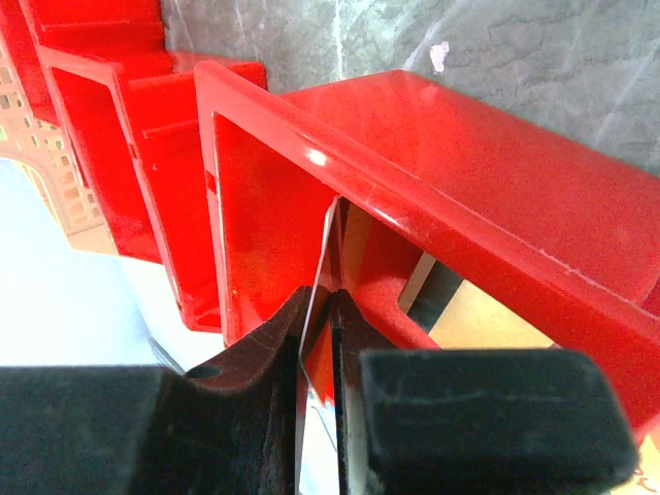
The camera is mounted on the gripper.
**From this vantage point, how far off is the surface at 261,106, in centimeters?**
Somewhere near 9.1 centimeters.

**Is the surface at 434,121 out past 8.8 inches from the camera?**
No.

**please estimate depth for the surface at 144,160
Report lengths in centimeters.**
It's roughly 17.5 centimeters from the lens.

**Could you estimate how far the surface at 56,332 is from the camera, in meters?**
0.777 meters, roughly.

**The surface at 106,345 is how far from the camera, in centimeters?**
I'd estimate 84.5 centimeters.

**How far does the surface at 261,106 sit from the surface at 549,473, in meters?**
Estimated: 0.085 meters.

